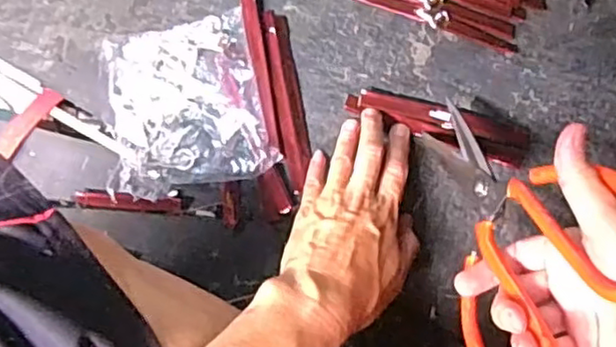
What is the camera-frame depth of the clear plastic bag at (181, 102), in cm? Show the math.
Edge pixels: (108, 190), (273, 148)
True size across the line of sight ≈ 13.7 cm
Size in pixels = √((273 − 108)² + (190 − 148)²) = 170 px
Focal length ≈ 640 px
Depth = focal length × true size ÷ size in pixels = 640 × 13.7 ÷ 170 = 51.6 cm
